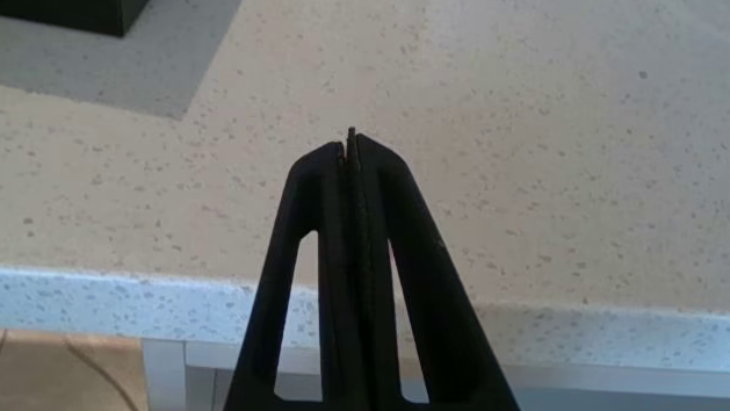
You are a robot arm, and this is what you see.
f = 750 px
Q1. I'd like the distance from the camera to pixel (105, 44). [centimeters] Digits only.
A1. 36.4

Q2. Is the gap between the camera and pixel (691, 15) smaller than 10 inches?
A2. no

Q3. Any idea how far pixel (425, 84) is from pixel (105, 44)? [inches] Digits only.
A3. 6.4

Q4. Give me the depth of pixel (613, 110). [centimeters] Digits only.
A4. 38.4

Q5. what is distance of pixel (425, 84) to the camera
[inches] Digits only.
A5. 14.9

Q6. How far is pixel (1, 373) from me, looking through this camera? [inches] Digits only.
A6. 45.8

